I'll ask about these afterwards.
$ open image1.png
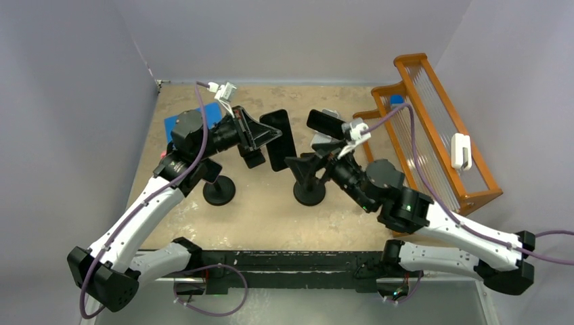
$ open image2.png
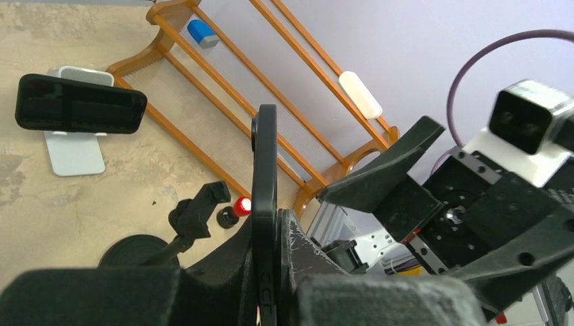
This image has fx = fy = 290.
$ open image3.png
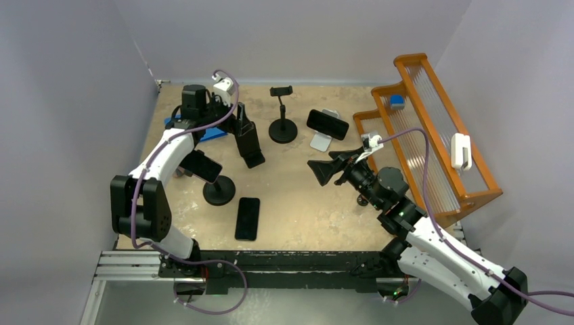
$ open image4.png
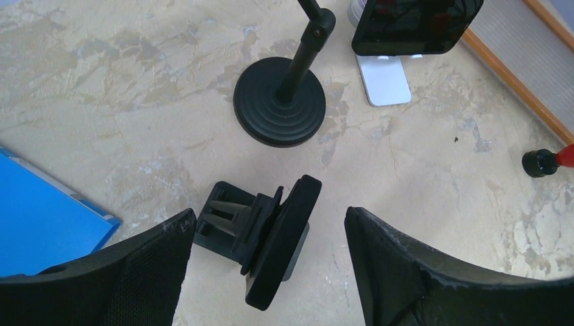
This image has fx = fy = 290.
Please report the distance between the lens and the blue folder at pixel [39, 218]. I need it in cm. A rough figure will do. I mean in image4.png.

25 cm

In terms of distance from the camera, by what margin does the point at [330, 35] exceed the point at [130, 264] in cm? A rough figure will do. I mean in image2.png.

29 cm

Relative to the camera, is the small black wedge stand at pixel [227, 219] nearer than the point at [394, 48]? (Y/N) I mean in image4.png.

Y

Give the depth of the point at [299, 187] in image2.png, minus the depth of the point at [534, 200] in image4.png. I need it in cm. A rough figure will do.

36 cm

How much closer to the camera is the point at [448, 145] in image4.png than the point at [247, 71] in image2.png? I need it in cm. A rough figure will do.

23 cm

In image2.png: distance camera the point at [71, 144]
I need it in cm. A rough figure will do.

44 cm

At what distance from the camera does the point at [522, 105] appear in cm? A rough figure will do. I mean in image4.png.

46 cm

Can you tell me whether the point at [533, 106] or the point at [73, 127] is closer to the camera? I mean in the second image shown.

The point at [533, 106]

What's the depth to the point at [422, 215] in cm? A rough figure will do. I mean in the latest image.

37 cm

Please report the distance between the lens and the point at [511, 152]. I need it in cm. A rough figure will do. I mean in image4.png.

44 cm

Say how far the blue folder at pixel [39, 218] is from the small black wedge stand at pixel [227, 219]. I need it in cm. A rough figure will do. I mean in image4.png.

17 cm

